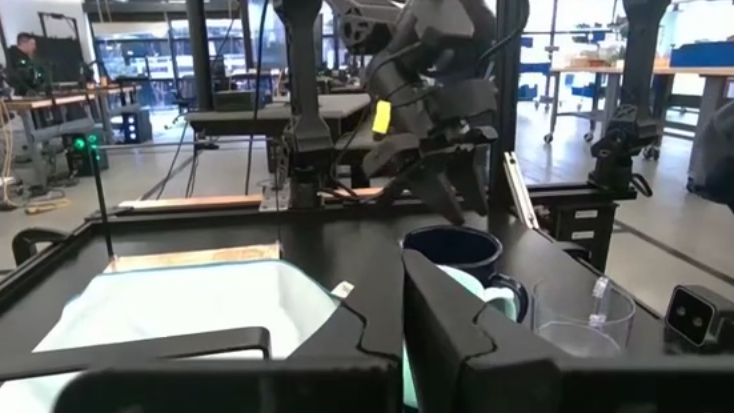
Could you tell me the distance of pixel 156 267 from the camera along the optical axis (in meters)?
0.48

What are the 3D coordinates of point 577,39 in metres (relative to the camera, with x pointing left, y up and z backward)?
(-2.240, 1.782, -4.548)

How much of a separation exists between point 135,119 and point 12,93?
1.20m

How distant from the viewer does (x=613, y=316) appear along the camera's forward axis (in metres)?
0.35

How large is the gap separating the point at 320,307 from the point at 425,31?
0.937 feet

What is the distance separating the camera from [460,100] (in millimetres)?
428

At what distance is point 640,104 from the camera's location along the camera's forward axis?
0.78 m

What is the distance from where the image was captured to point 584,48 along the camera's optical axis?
14.582 ft

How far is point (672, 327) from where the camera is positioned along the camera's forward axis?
1.409ft

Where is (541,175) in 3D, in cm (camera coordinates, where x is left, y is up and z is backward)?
(-129.4, 23.4, -320.5)

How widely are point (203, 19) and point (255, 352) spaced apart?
1190 mm

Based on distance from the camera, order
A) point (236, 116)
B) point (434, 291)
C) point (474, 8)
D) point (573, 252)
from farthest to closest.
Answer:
1. point (236, 116)
2. point (573, 252)
3. point (474, 8)
4. point (434, 291)

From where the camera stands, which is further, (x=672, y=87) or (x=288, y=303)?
(x=672, y=87)

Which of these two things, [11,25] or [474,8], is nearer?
[474,8]

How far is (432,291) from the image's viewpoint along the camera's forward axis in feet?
0.27

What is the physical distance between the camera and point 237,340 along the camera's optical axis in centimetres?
13.3

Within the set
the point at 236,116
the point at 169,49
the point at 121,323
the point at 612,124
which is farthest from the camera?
the point at 169,49

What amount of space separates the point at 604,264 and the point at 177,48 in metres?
4.91

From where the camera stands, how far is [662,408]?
37 mm

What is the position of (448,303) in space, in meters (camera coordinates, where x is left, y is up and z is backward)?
(-0.014, -0.017, -0.075)

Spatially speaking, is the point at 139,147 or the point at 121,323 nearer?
the point at 121,323

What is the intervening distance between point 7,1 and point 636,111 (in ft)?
16.92

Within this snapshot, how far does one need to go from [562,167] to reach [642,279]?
1.26m
